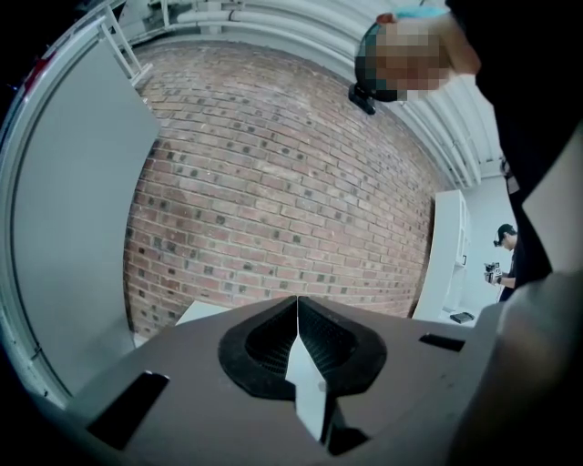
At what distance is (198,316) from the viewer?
430mm

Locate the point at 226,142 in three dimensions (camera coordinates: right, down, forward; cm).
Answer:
(-32.1, -41.8, 54.2)

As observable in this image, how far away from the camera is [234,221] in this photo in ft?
1.879

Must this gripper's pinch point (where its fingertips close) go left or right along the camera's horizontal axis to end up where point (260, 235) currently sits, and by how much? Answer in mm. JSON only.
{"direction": "left", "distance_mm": 163}

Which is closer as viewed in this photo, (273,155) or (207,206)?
(207,206)

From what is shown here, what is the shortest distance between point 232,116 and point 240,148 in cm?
20.1

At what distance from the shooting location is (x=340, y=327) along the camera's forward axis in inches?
2.50

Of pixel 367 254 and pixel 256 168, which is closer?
pixel 256 168

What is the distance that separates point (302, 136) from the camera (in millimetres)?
648

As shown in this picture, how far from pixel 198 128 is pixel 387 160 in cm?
120.2

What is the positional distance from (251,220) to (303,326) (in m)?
0.549

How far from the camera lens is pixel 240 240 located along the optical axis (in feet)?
1.912

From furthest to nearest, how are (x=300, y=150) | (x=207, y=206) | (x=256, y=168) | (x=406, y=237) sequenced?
(x=406, y=237) > (x=300, y=150) > (x=256, y=168) > (x=207, y=206)

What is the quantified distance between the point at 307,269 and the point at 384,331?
637 mm

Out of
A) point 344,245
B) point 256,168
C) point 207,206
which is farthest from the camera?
point 344,245

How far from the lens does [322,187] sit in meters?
0.686

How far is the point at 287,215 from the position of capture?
2.096ft

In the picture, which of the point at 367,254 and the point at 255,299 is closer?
the point at 255,299

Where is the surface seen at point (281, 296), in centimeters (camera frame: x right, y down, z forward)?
(-6.8, 32.3, 64.1)

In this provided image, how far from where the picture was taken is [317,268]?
69.1 cm

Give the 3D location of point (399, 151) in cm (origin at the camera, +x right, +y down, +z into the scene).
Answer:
(87.1, -66.5, 88.7)

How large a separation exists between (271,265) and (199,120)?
2.656ft

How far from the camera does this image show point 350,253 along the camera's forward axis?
2.454ft

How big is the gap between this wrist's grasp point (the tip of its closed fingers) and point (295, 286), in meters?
0.594

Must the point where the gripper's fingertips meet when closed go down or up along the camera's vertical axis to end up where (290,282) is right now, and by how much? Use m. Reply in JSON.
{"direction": "down", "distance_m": 0.201}

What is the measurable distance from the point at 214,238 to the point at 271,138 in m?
0.545

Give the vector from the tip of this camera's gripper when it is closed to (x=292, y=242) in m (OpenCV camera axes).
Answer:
(-0.017, 0.001, 0.540)
